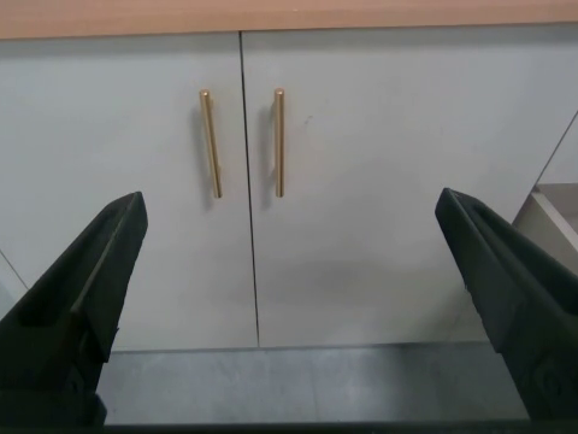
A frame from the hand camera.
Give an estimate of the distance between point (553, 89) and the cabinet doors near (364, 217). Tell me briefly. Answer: approx 28.2 centimetres
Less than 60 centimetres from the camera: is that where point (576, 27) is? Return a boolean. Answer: True
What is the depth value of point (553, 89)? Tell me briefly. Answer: About 48.1 centimetres from the camera.
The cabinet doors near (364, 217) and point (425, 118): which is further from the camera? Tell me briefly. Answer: The cabinet doors near (364, 217) is further away.
